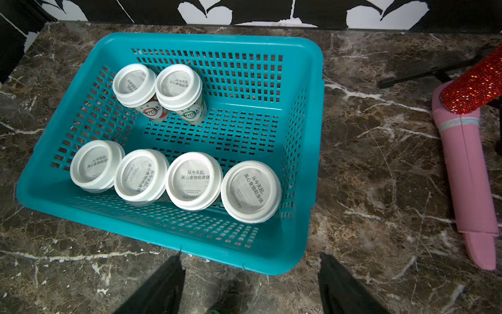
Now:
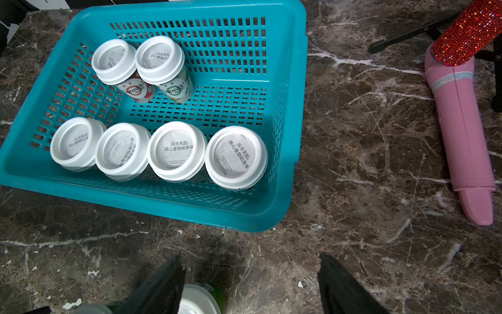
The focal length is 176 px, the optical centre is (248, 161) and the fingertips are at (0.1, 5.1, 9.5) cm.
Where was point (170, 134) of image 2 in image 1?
[188, 163]
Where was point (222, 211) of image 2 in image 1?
[240, 250]
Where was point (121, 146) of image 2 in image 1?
[139, 171]
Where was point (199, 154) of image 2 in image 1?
[215, 186]
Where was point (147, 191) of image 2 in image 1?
[163, 219]
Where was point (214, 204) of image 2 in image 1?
[229, 238]
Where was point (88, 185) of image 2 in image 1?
[104, 211]
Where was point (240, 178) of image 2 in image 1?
[255, 213]
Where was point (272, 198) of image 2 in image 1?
[288, 241]
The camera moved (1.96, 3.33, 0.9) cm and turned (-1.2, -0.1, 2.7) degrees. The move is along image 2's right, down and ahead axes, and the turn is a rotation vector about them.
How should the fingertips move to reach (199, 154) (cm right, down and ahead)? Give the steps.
In image 1: (215, 186)
Lens distortion: small, but non-square pixels can throw off triangulation
Estimated depth: about 20.6 cm
Right of the camera = (x - centre x) * depth / focal length = (199 - 248) * 20.6 / 176 = -5.7 cm
Down from the camera = (y - centre y) * depth / focal length = (154 - 161) * 20.6 / 176 = -0.8 cm
From the fingertips = (right, down, depth) - fingertips = (-5.7, -0.8, 20.6) - (0.1, 5.1, 9.5) = (-5.8, -5.9, 11.1) cm
Between the fingers? no
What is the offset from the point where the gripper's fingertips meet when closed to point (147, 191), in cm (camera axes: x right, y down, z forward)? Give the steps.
In image 1: (163, 219)
Lens distortion: small, but non-square pixels can throw off triangulation
Estimated depth: about 20.2 cm
Right of the camera: about -11.6 cm
Down from the camera: about 3.2 cm
From the fingertips = (right, down, depth) - fingertips = (-11.6, 3.2, 20.2) - (0.1, 5.1, 9.5) = (-11.7, -1.9, 10.7) cm
Between the fingers? no
